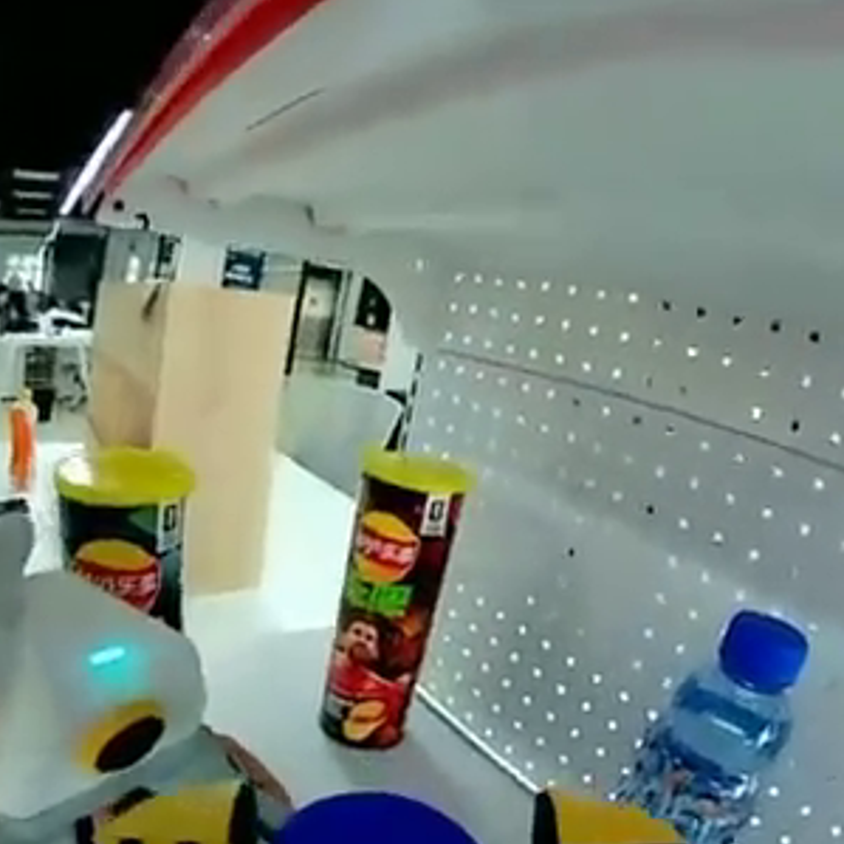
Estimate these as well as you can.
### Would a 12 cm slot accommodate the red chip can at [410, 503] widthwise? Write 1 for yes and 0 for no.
1

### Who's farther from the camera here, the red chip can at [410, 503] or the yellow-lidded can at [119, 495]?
The red chip can, it's more distant.

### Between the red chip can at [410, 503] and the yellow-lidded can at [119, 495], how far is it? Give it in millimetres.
Best guess: 172 mm.

